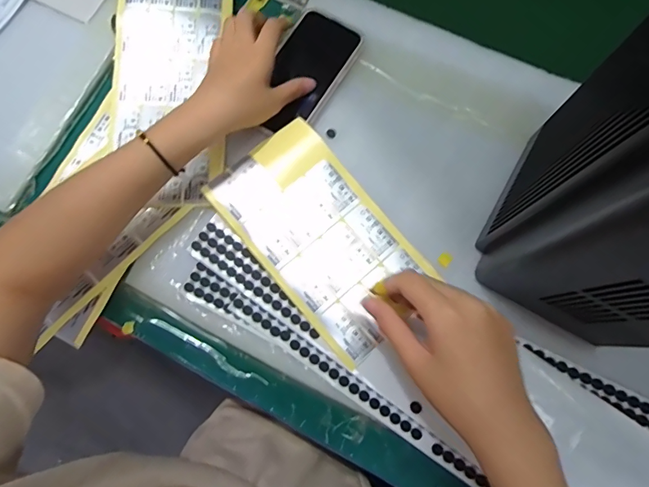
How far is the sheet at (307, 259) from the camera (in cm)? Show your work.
Endpoints: (229, 171), (378, 344)
Real span: about 21.6 cm
Span in the image = sqrt((378 - 229)^2 + (344 - 171)^2) = 228 px
Focal length: about 430 px
Distance = focal length * real span / span in the image = 430 * 21.6 / 228 = 40.7 cm
